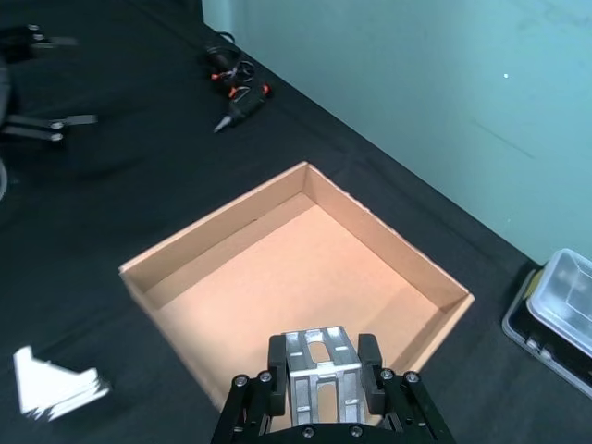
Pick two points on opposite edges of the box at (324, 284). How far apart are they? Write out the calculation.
Actual span ≈ 20.9 cm
Edge pixels: (187, 365), (403, 239)
Apparent span = √((403 - 187)² + (365 - 239)²) = 250 px
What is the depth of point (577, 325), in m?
0.286
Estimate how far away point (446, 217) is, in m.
0.409
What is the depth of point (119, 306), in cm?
29.3
